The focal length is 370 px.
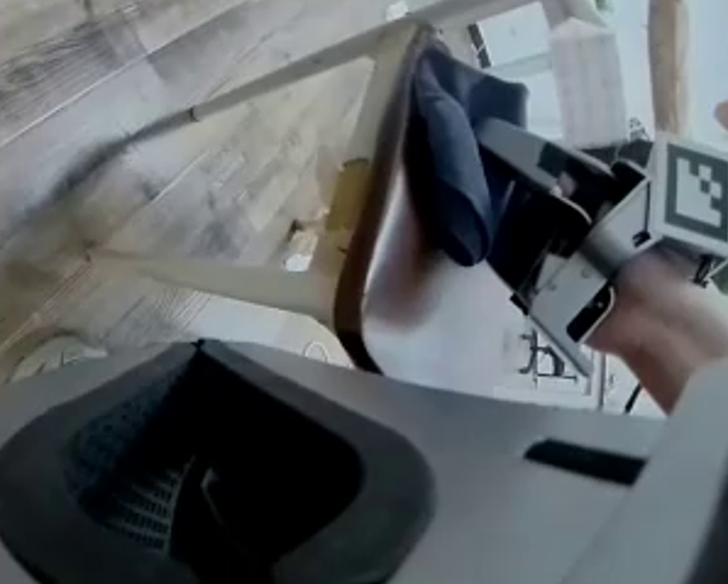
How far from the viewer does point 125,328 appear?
47.5cm

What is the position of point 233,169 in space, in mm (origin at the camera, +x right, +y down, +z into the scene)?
(-228, -218, 621)

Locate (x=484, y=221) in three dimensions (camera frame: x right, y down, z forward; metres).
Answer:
(0.079, -0.042, 0.254)

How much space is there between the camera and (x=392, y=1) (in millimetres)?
1310

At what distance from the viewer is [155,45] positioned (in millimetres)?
433

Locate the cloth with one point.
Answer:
(458, 167)

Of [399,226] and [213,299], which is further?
[213,299]

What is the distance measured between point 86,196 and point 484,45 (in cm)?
321.0

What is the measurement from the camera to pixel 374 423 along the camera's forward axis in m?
0.081

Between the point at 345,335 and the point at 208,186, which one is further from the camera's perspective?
the point at 208,186

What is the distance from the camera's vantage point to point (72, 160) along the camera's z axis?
0.356 metres

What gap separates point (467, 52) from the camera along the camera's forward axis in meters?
2.448

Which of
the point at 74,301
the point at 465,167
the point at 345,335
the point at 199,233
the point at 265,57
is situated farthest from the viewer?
the point at 265,57

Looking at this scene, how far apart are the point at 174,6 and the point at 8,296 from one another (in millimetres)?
559

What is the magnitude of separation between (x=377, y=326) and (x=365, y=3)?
1330 millimetres

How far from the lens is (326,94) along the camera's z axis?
0.873 metres

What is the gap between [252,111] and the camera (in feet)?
2.126

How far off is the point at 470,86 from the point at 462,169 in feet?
0.282
